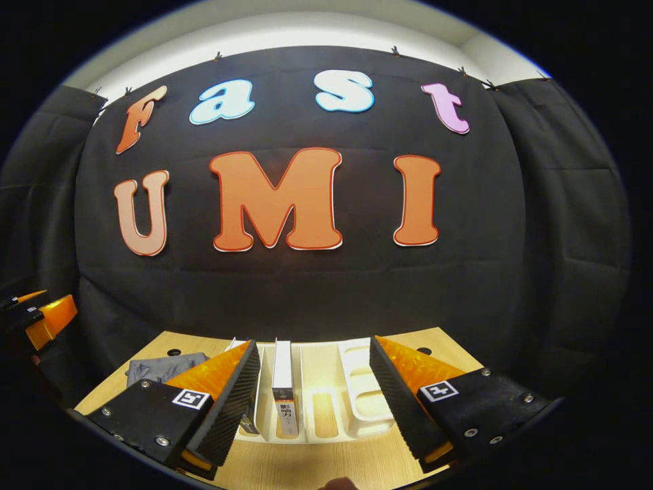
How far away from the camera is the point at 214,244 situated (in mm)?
545

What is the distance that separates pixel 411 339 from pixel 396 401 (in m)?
0.702

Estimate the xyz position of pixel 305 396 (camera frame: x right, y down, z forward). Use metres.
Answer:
(-0.042, 0.429, 0.421)

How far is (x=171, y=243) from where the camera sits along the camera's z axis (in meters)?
0.522

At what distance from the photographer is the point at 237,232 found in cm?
54.5

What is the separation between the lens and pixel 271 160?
1.698 ft

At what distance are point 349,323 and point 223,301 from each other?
407 mm

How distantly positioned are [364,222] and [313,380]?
486mm

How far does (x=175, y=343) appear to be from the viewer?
0.577 m

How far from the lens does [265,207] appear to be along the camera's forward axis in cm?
53.5

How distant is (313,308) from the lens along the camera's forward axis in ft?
2.075

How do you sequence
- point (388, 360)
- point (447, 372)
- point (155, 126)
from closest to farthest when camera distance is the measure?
point (447, 372) → point (388, 360) → point (155, 126)

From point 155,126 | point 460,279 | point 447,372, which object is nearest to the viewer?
point 447,372

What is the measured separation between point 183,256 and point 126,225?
24.0 centimetres

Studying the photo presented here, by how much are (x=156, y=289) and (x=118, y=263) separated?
0.594 ft

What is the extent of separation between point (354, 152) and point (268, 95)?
1.066 ft

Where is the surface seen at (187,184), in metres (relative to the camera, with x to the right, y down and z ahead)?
(-0.379, -0.194, 0.493)

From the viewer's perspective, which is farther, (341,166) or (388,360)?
(341,166)

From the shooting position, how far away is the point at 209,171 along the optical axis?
0.496 meters

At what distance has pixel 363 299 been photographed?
2.104 ft

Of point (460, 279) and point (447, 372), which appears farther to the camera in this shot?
point (460, 279)

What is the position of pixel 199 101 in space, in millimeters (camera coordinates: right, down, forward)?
(-378, -521, 450)
